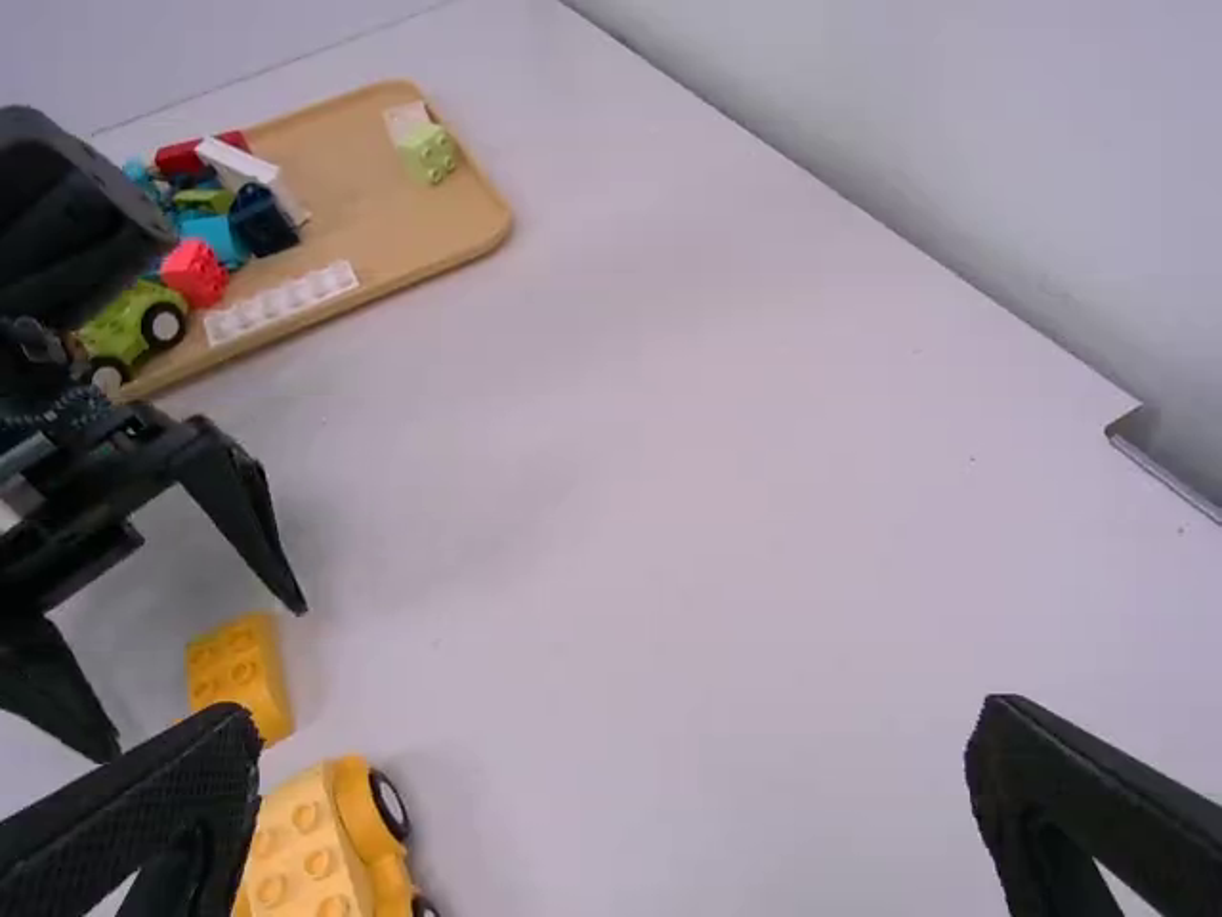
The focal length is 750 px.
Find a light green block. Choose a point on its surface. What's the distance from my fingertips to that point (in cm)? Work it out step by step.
Where the fingertips would meet: pixel (618, 742), depth ≈ 9.5 cm
Light green block: pixel (430, 153), depth ≈ 52.6 cm
Ahead = object depth − fingertip depth = 52.6 − 9.5 = 43.1 cm
Right of the fingertips ≈ -12.9 cm
Down from the fingertips ≈ -25.6 cm
Distance = √(ahead² + right² + down²) = √(43.1² + (-12.9)² + (-25.6)²) = 51.8 cm
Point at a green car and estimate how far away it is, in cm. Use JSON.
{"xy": [142, 323], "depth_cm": 44.9}
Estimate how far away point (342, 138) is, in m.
0.60
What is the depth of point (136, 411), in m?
0.29
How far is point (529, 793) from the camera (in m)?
0.28
